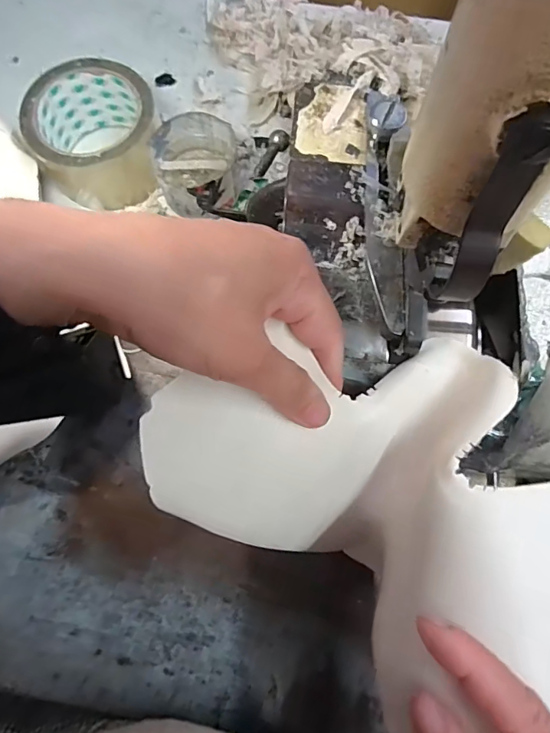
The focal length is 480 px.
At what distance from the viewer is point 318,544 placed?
0.336m

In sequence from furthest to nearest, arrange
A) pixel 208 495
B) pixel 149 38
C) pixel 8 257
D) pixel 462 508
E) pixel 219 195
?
pixel 149 38 > pixel 219 195 > pixel 208 495 > pixel 462 508 > pixel 8 257

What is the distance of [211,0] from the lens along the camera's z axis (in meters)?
0.465

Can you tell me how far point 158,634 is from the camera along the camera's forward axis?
1.107ft

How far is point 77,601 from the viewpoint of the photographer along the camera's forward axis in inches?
13.47

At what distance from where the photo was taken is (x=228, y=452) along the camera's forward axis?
0.694 ft

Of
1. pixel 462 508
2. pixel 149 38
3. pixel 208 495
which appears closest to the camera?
pixel 462 508

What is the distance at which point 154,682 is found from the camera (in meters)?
0.330

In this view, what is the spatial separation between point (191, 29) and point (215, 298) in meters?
0.441

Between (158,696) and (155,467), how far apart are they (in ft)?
0.704

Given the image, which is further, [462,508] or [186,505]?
[186,505]

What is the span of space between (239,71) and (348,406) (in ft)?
1.278

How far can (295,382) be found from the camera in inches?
7.41

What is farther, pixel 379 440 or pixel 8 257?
pixel 379 440

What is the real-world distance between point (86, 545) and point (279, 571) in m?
0.140

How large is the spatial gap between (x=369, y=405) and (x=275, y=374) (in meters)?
0.063

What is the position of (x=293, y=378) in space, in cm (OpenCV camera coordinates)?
(0.8, 0.4, 18.7)

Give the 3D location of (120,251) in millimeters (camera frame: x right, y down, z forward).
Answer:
(-47, -36, 148)

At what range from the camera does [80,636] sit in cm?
33.9

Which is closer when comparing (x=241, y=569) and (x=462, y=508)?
(x=462, y=508)

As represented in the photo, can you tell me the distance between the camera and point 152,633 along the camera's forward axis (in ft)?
1.107

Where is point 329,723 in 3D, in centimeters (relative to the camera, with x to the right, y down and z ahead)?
(3.6, 23.1, 31.6)
